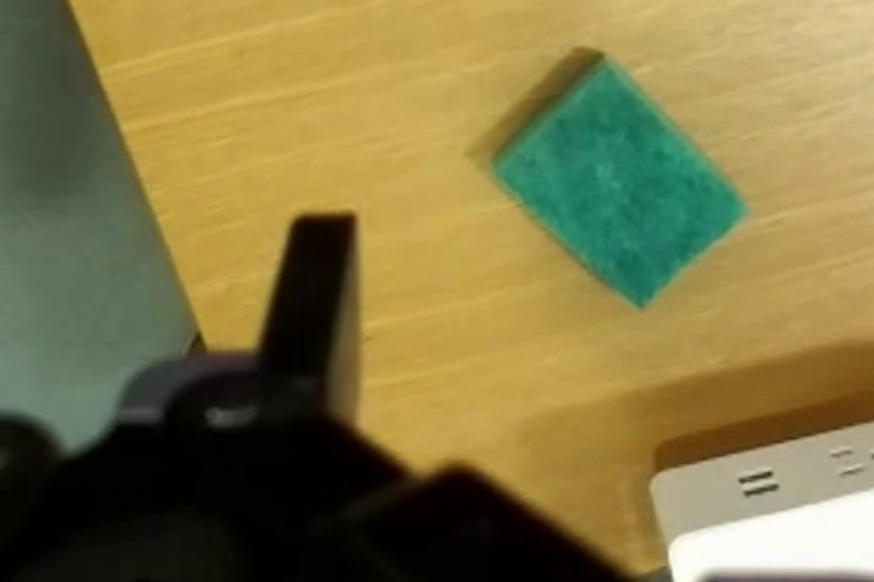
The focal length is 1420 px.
<question>Can the hand, opened 5in, get around the teal-green scouring sponge?</question>
<answer>Yes.</answer>
<question>How long is it, the teal-green scouring sponge? Report lengths in inches. Digits only.</question>
<answer>3.6</answer>
<question>What depth would a depth sensor at the camera report for the teal-green scouring sponge? Report lengths in inches. Digits only.</question>
<answer>21.2</answer>
<question>What's the camera depth reading for the white power outlet box? Report lengths in inches. Digits only.</question>
<answer>20.4</answer>
